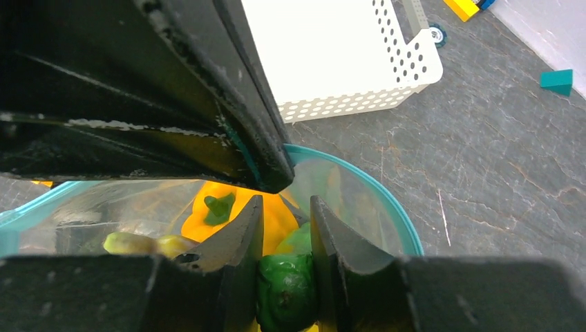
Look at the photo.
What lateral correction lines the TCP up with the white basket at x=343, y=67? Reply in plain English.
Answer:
Centering the tool tip on the white basket calls for a sideways translation of 6.9 centimetres to the right.
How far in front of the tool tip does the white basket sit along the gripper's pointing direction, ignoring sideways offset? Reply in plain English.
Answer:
In the gripper's forward direction, the gap from the tips to the white basket measures 26.7 centimetres.
